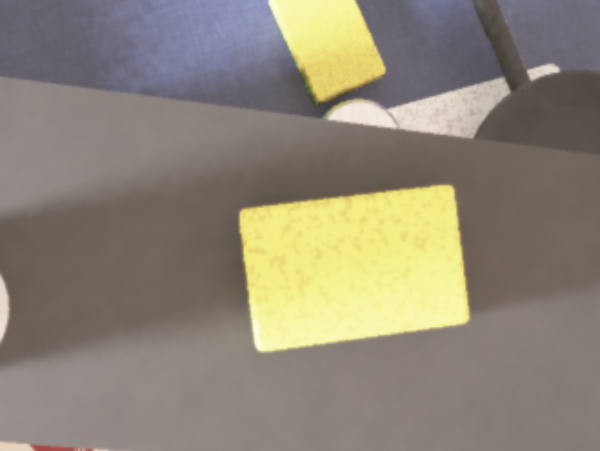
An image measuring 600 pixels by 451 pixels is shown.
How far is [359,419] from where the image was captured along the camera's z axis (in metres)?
0.380

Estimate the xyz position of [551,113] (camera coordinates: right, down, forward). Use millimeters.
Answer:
(253, -112, 848)

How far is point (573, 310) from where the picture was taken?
0.389m

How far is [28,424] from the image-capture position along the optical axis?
0.369 m

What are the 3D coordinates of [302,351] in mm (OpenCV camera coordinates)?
(1, 57, 379)

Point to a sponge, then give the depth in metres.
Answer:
(326, 35), 0.808 metres

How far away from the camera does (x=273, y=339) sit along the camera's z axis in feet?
1.159

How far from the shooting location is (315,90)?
0.805 meters

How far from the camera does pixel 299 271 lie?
13.98 inches

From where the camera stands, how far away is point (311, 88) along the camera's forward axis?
807 mm

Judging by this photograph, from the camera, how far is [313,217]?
356 millimetres
